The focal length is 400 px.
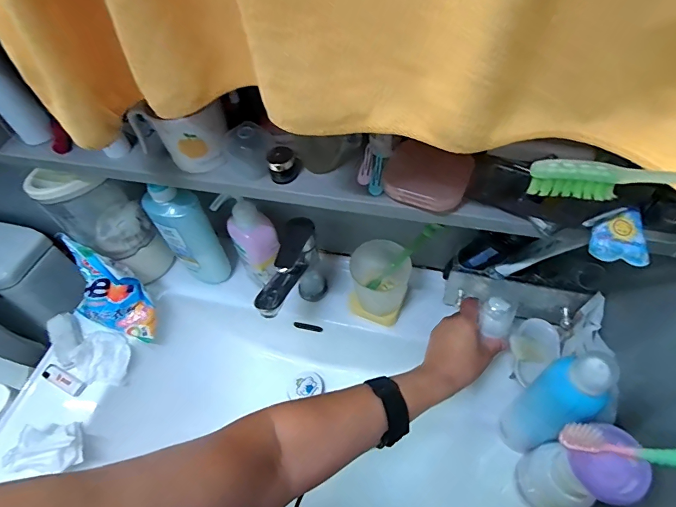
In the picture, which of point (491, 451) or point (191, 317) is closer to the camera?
point (491, 451)

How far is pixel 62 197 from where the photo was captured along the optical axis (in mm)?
546

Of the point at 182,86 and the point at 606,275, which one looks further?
the point at 606,275

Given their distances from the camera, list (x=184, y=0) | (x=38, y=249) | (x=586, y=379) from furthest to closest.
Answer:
(x=38, y=249) → (x=586, y=379) → (x=184, y=0)

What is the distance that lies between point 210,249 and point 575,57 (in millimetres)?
565

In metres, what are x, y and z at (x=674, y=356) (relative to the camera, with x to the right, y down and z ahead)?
(0.306, 0.093, 0.367)

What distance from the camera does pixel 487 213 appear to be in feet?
1.261

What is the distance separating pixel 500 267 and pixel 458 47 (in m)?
0.400

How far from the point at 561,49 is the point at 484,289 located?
37.9 centimetres

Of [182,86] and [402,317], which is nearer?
[182,86]

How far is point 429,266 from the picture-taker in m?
0.676

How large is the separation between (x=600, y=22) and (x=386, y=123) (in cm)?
12.8

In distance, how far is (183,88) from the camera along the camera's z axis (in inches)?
11.43

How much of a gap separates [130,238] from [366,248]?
1.286 feet

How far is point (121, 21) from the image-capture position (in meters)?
0.255

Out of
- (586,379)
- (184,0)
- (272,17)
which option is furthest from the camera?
(586,379)

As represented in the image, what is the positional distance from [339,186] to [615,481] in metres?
0.373

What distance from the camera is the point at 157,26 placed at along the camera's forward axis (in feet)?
0.862

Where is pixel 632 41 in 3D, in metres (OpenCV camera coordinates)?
(0.162, -0.117, 0.223)

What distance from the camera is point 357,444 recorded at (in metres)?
0.393

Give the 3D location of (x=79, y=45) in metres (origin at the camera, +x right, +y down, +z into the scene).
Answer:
(-0.184, -0.148, 0.287)

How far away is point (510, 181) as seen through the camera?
0.388m

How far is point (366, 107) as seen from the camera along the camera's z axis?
273 millimetres
